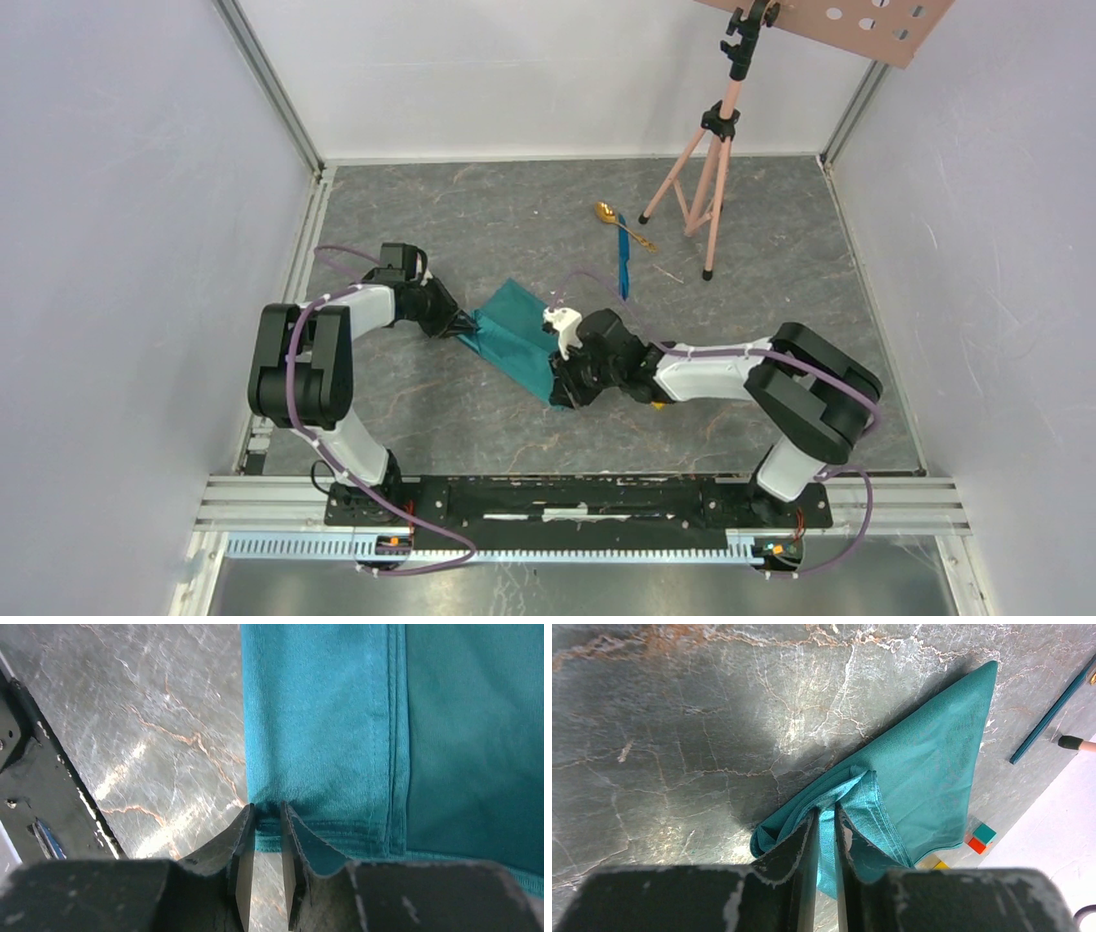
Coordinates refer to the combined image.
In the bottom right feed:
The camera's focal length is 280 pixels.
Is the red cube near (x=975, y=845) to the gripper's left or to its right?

right

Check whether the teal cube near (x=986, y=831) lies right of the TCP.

yes

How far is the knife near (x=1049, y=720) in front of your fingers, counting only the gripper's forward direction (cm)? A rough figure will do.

17 centimetres

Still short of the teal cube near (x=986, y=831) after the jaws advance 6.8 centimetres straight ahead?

yes

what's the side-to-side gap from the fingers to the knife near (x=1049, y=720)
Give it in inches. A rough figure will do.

right by 10 inches

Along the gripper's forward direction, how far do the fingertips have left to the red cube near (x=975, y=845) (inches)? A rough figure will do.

5 inches

